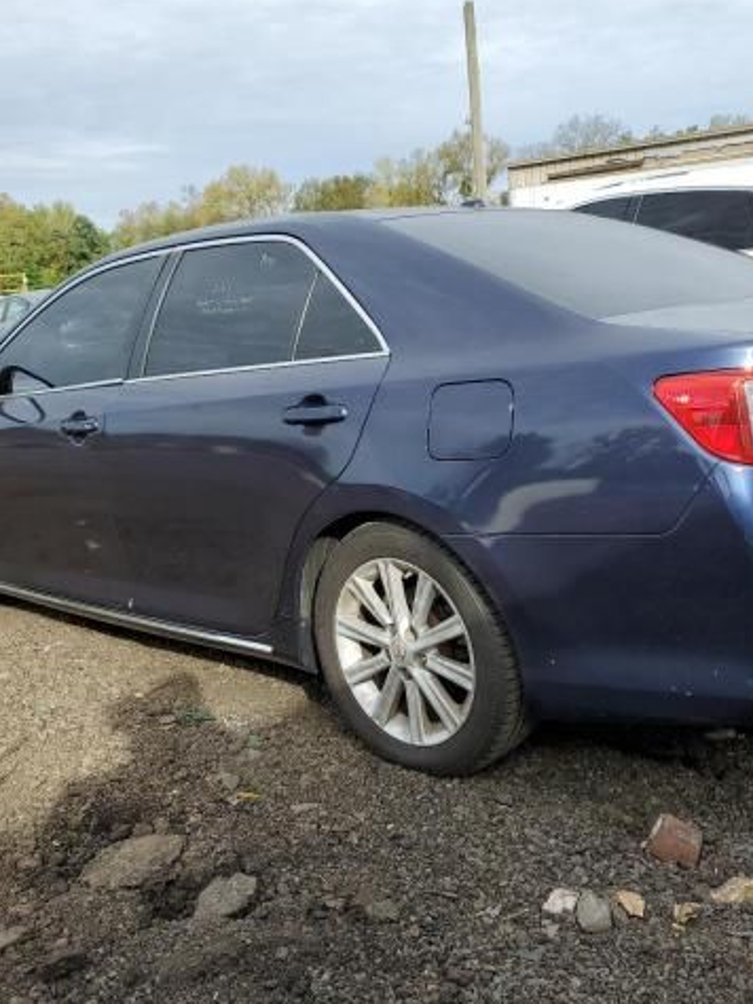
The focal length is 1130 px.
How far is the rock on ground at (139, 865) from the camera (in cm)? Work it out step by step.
Endpoints: (81, 879), (184, 844)
Actual size ≈ 26.7 cm
Apparent size = √((184 − 81)² + (879 − 844)²) = 109 px
Distance from the camera = focal length × actual size / apparent size = 1130 × 26.7 / 109 = 276.8 cm
